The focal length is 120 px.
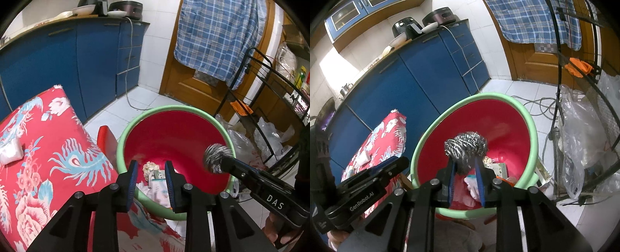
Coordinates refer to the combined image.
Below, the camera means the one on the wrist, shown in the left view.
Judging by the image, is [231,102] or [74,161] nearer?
[74,161]

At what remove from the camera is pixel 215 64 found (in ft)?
2.741

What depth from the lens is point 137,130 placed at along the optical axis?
0.262m

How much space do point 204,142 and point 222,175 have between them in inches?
4.23

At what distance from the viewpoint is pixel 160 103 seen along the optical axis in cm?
121.1

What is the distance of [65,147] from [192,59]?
3.751ft

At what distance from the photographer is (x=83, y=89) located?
0.680 m

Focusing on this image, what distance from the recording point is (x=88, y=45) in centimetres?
51.0

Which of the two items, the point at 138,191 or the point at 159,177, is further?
the point at 159,177

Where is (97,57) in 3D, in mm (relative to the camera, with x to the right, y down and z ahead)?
(-376, -507, 634)

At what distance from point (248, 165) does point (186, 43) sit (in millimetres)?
1121

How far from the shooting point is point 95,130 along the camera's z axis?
850mm

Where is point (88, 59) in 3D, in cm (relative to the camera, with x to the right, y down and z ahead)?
(-40.7, -46.8, 57.7)

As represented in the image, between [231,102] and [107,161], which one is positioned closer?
[107,161]

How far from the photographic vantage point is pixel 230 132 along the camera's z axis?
39.1 cm

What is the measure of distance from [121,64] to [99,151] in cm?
99.5

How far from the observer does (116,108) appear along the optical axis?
1051 millimetres

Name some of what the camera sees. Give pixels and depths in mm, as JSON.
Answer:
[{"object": "basin", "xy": [124, 133], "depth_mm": 216}, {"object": "steel scourer", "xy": [218, 158], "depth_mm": 144}]
